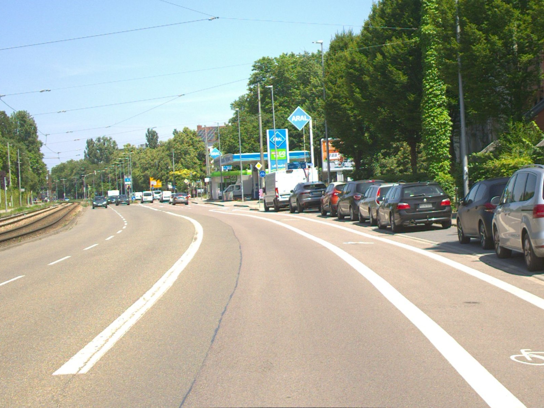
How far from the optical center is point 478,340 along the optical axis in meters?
11.5

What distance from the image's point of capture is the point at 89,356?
10.6 metres

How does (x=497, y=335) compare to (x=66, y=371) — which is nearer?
(x=66, y=371)

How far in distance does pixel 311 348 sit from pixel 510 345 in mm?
1976

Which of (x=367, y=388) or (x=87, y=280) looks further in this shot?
(x=87, y=280)

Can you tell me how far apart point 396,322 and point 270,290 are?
154 inches

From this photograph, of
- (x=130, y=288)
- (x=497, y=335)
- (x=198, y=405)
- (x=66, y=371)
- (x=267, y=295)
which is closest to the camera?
(x=198, y=405)

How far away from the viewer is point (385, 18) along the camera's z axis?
57038 millimetres

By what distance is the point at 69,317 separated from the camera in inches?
566

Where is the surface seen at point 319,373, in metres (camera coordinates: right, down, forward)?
(0.39, 1.39, 9.61)

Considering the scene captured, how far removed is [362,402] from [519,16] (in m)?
31.4

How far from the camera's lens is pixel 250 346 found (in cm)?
1102

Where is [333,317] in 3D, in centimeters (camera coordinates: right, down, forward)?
(70, 128, 1329)

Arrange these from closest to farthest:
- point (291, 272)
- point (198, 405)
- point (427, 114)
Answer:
point (198, 405) → point (291, 272) → point (427, 114)

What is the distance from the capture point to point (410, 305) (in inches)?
576

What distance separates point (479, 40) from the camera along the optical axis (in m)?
39.2

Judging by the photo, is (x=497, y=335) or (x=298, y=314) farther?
(x=298, y=314)

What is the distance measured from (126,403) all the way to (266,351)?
2.48 metres

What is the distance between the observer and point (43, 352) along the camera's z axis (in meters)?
11.3

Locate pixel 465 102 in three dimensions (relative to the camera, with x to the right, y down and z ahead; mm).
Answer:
(8148, -4244, 48879)

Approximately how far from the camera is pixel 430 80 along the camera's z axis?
5026 centimetres

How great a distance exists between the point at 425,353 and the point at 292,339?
4.72ft

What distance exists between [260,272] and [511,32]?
21588mm
